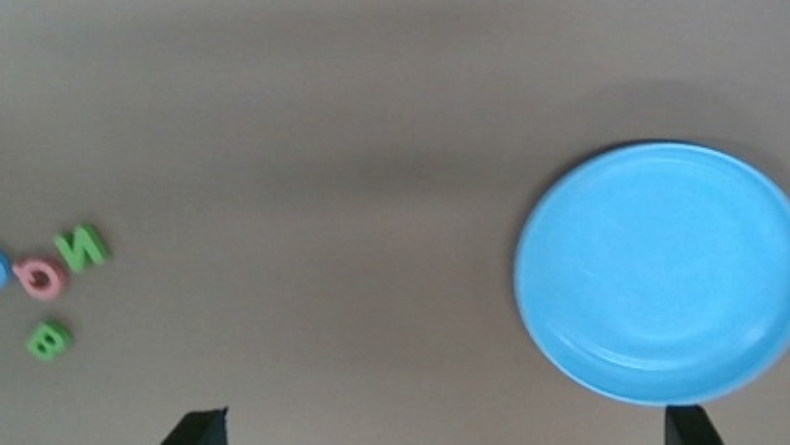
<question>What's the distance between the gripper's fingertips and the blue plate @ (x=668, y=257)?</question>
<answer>38.3cm</answer>
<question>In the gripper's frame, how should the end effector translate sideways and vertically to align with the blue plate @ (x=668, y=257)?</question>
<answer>13.6cm right, 5.7cm down</answer>
